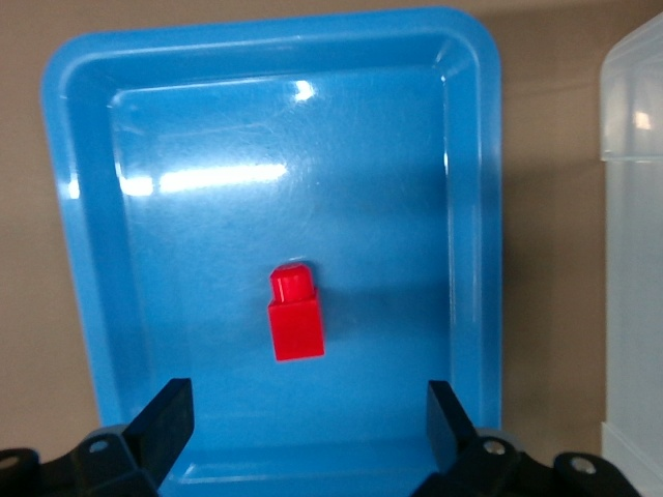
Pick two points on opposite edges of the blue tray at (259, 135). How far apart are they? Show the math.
Physical size ≈ 26.3 cm
Opposite edges: (75, 278), (500, 245)
Size in pixels = √((500 − 75)² + (278 − 245)²) = 426 px
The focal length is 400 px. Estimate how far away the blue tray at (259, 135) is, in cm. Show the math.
Depth = focal length × physical size ÷ size in pixels = 400 × 26.3 ÷ 426 = 24.7 cm
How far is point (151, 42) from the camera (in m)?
0.224
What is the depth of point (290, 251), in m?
0.273
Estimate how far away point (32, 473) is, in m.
0.097
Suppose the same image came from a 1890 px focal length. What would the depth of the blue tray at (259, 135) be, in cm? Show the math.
Depth = focal length × physical size ÷ size in pixels = 1890 × 26.3 ÷ 426 = 116.7 cm
